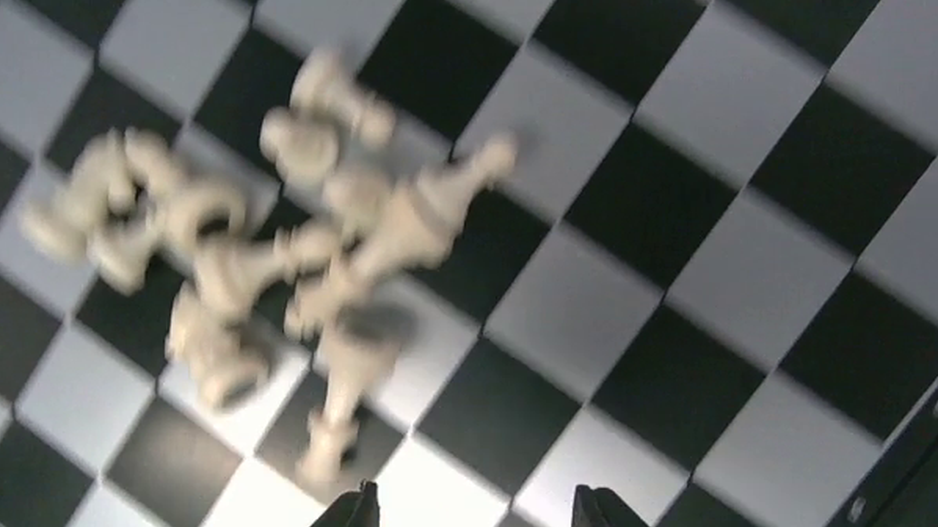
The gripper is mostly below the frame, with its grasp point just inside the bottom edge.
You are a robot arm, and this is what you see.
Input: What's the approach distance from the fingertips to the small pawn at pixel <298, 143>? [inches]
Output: 2.9 in
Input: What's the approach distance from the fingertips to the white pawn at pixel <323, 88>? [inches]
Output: 3.1 in
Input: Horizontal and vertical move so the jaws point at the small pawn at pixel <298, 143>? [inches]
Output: 1.6 in to the left; 1.7 in up
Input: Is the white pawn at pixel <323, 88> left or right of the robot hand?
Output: left
